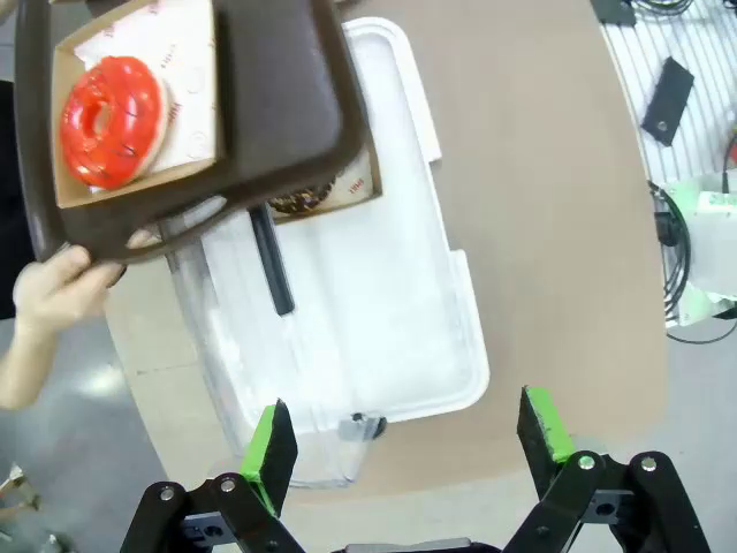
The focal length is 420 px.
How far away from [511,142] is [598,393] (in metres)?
0.328

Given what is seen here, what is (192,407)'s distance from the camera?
1.573 m

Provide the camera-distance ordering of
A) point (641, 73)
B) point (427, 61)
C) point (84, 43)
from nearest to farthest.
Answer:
point (84, 43), point (427, 61), point (641, 73)

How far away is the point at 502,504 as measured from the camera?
129.9 centimetres

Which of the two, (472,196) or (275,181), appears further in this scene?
(472,196)

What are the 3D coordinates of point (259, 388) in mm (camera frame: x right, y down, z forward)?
(-137, 136, 510)

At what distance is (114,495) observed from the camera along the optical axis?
70.56 inches

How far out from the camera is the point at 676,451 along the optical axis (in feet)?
4.081

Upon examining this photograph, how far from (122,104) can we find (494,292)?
0.405m

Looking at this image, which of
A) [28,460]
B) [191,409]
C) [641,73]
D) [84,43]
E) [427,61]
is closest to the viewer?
[84,43]

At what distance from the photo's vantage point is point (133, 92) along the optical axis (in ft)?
0.706

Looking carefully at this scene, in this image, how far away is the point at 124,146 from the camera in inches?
8.84

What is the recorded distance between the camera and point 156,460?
1.676 metres

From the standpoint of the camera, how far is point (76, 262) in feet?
0.891

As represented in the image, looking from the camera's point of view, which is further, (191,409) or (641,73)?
(191,409)

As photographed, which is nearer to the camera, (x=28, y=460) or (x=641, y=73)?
(x=641, y=73)

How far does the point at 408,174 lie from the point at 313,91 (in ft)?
0.715

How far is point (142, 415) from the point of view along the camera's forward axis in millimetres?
1627

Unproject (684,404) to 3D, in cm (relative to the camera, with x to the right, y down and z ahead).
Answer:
(120.5, 46.5, 121.1)

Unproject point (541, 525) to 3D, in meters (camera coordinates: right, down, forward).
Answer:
(0.038, 0.052, 0.074)

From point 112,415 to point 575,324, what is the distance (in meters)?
1.999

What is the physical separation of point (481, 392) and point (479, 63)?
14.67 inches

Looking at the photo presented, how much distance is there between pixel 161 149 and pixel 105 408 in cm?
195.0
